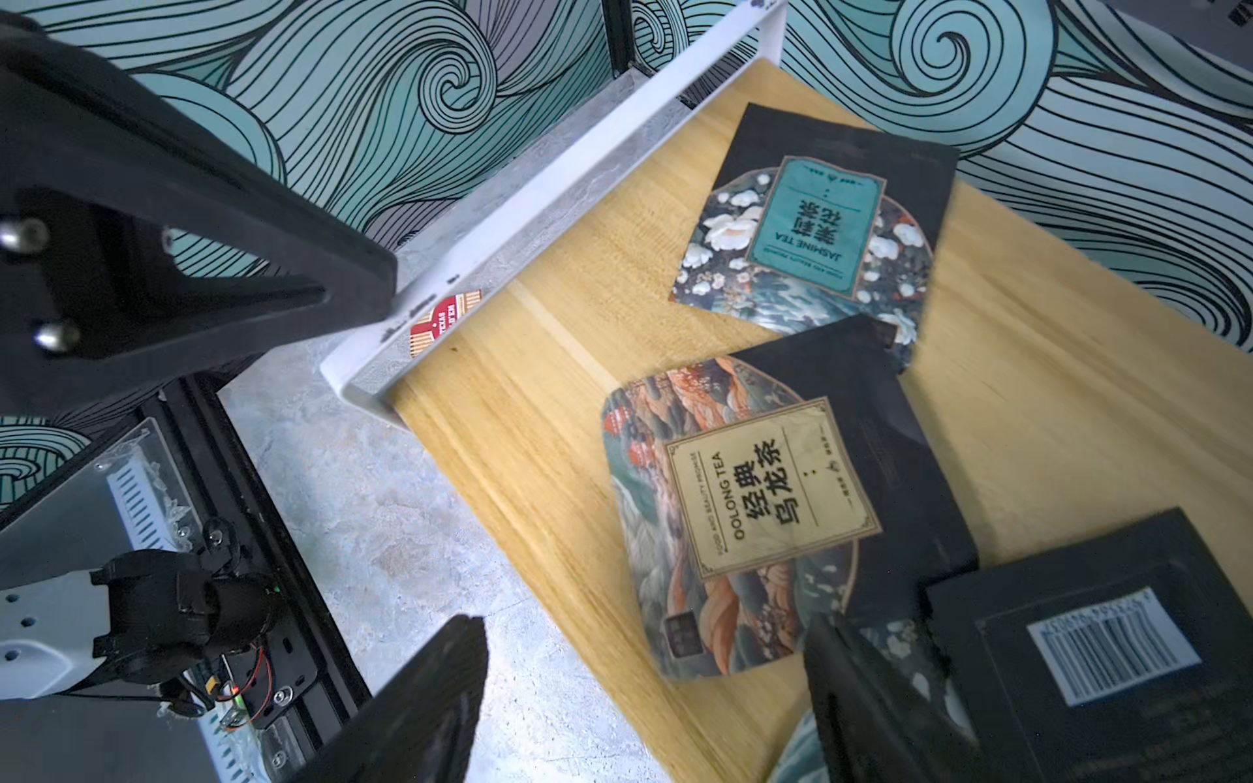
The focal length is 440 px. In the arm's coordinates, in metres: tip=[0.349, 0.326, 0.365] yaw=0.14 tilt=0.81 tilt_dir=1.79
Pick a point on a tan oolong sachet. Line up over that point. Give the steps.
Tan oolong sachet: pixel (767, 502)
Spot straight below the gripper: (648, 619)
Gap right in the image ≈ 0.035 m
Gap up in the image ≈ 0.029 m
Image right, in the arm's axes = (cos(yaw), sin(yaw)) = (cos(0.14), sin(0.14)) = (0.990, 0.140)
Image up, in the arm's axes = (-sin(yaw), cos(yaw)) = (-0.140, 0.990)
Move = gap right × image right + gap up × image up = 0.035 × (0.990, 0.140) + 0.029 × (-0.140, 0.990) = (0.031, 0.034) m
Goal = tip + move = (0.349, 0.326) + (0.031, 0.034) = (0.380, 0.360) m
Length of the move = √(0.031² + 0.034²) = 0.046 m
Lined up already (within 0.02 m)? 0.046 ≥ 0.02, so no
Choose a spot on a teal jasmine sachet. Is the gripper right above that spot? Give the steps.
Teal jasmine sachet: pixel (814, 223)
Spot straight below the gripper: (648, 619)
Gap right in the image ≈ 0.059 m
Gap up in the image ≈ 0.121 m
Image right, in the arm's axes = (cos(yaw), sin(yaw)) = (cos(0.14), sin(0.14)) = (0.990, 0.140)
Image up, in the arm's axes = (-sin(yaw), cos(yaw)) = (-0.140, 0.990)
Move = gap right × image right + gap up × image up = 0.059 × (0.990, 0.140) + 0.121 × (-0.140, 0.990) = (0.041, 0.128) m
Goal = tip + move = (0.349, 0.326) + (0.041, 0.128) = (0.390, 0.454) m
Length of the move = √(0.041² + 0.128²) = 0.134 m
Lined up (within 0.02 m)? 0.134 ≥ 0.02, so no
